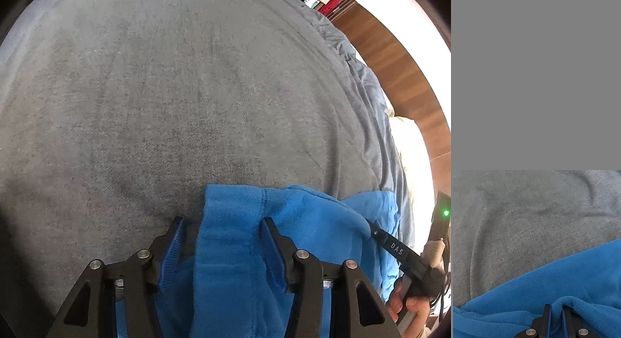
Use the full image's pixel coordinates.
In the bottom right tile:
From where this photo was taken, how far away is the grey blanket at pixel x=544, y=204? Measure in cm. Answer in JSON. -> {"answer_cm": 18.4}
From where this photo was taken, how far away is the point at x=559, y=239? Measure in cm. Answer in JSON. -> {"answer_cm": 15.0}
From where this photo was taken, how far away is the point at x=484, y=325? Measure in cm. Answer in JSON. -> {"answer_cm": 10.0}
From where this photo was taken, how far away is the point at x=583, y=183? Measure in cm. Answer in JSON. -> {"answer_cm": 19.9}
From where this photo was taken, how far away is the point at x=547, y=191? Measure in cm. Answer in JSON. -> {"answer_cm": 19.9}
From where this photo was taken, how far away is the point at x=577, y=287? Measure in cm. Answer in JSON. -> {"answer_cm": 11.5}
